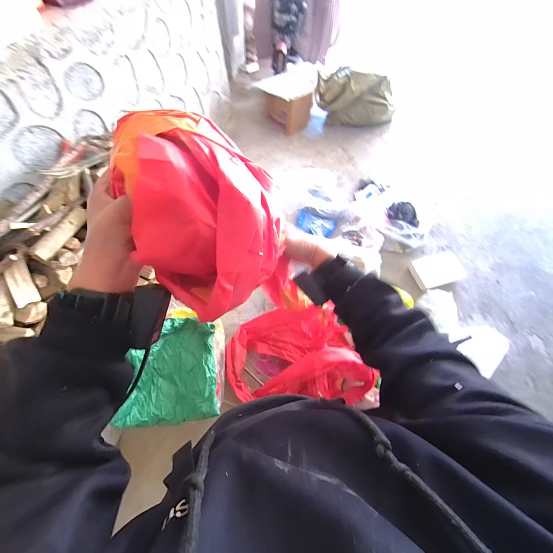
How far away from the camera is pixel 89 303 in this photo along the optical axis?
0.226 m

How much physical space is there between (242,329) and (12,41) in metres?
1.382

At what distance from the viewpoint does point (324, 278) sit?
1.326ft

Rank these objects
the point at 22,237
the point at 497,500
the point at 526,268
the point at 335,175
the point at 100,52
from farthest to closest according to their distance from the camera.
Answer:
the point at 335,175 > the point at 526,268 > the point at 100,52 > the point at 22,237 > the point at 497,500

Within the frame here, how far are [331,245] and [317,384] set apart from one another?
2.914ft

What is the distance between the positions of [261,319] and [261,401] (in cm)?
88.0

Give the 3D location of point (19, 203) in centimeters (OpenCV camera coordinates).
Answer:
(-94.3, -26.8, 86.3)

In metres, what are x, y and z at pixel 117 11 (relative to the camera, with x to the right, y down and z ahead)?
(-0.740, -1.232, 1.090)

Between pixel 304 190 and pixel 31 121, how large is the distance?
1.570 meters

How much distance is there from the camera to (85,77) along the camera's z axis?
3.405 feet

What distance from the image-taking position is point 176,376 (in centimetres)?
107.1

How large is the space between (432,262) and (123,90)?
6.794 ft

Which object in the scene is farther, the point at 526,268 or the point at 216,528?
the point at 526,268

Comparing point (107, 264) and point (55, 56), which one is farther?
point (55, 56)

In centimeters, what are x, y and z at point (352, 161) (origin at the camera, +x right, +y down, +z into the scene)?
(72.8, -110.0, 224.2)

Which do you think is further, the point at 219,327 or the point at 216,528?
the point at 219,327

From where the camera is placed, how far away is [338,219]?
1978 millimetres

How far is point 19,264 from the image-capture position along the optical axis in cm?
83.7

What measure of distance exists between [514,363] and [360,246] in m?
1.012

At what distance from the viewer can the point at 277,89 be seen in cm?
222.2

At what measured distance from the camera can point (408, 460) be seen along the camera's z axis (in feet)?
0.602

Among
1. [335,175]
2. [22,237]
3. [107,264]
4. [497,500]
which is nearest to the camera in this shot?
[497,500]

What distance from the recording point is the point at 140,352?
1021 millimetres
